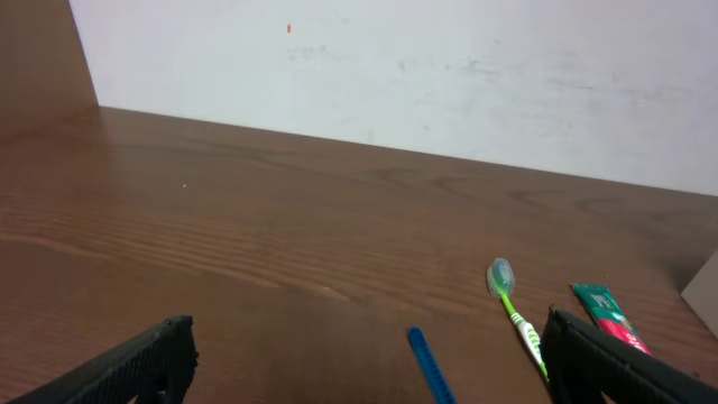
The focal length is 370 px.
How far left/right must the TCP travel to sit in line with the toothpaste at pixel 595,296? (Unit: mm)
221 millimetres to the right.
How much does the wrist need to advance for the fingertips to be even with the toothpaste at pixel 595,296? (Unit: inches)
7.8 inches.
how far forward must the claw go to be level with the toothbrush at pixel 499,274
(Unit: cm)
20.8 centimetres.
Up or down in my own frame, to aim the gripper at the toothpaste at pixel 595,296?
Down.
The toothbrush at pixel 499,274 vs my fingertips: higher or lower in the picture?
Higher.
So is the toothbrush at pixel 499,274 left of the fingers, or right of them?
Right.
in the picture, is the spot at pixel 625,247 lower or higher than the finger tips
Higher.
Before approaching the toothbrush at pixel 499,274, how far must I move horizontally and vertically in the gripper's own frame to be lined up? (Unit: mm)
130 millimetres to the right, 139 millimetres down.
